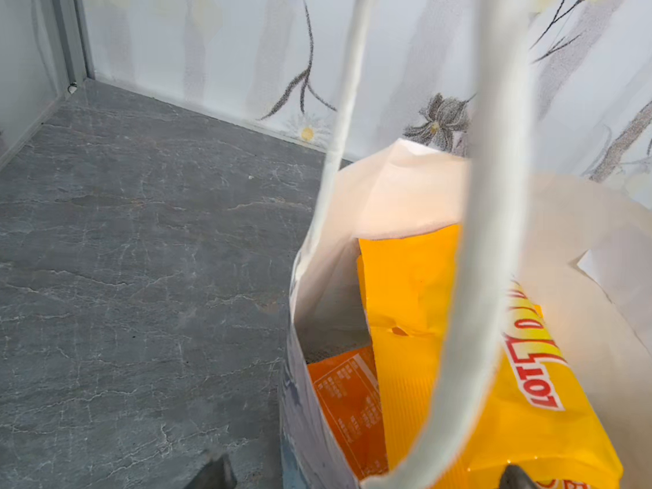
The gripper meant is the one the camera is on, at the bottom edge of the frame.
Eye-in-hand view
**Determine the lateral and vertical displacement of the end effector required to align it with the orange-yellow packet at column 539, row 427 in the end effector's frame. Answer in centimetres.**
right by 6.3 cm; down by 2.2 cm

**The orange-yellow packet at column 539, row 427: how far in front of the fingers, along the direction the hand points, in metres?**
roughly 0.034 m

